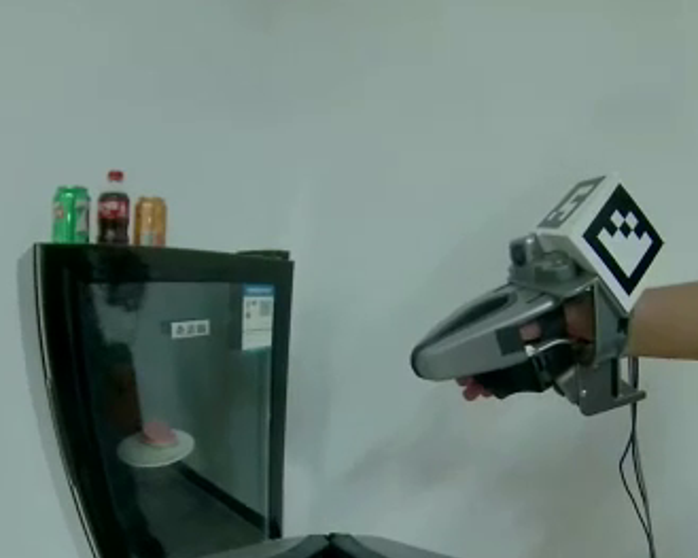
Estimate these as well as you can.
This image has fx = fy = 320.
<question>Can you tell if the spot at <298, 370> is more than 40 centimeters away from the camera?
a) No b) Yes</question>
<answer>b)</answer>
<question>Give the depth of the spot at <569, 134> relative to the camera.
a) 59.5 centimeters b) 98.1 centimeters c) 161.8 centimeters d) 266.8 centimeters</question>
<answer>a)</answer>
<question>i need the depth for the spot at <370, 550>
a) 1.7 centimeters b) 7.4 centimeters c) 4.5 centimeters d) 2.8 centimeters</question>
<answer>b)</answer>
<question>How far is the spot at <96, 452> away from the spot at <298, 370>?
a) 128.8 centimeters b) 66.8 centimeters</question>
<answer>b)</answer>
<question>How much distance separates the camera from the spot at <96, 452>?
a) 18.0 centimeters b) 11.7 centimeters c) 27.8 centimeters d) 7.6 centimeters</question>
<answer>c)</answer>
